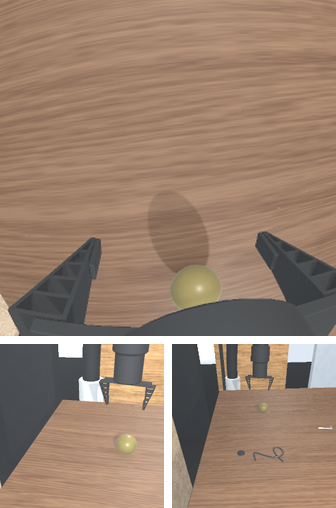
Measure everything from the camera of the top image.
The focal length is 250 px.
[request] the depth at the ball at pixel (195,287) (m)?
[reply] Approx. 0.179 meters
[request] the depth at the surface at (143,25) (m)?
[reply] Approx. 0.146 meters
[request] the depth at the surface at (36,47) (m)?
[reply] Approx. 0.144 meters
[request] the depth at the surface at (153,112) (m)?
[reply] Approx. 0.167 meters
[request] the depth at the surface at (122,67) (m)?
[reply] Approx. 0.155 meters
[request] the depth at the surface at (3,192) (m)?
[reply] Approx. 0.178 meters
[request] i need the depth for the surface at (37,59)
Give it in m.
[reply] Approx. 0.147 meters
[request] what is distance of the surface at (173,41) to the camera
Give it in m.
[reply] Approx. 0.151 meters
